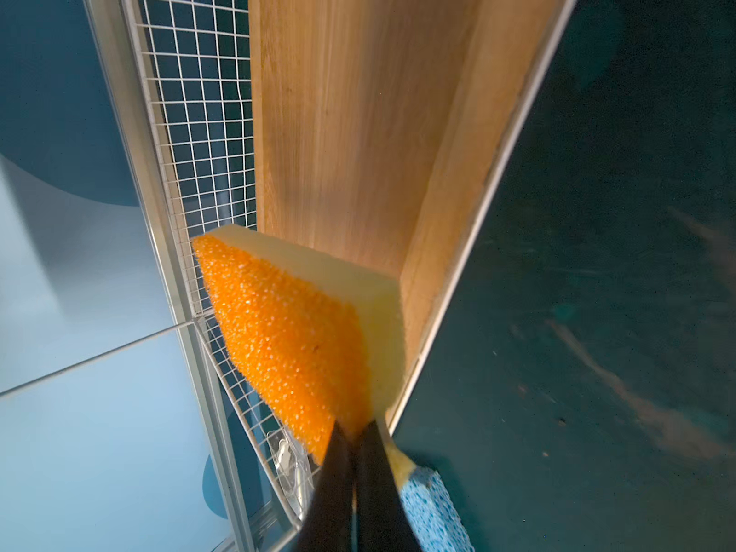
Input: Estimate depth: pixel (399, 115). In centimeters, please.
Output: 14.2 cm
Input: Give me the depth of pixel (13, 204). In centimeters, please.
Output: 23.5 cm
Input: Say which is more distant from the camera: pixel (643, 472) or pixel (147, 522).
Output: Pixel (147, 522)
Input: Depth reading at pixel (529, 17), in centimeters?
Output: 9.7 cm
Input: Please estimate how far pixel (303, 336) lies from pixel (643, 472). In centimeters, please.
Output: 13.7 cm
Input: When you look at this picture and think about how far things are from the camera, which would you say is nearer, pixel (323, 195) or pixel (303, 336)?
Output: Pixel (303, 336)
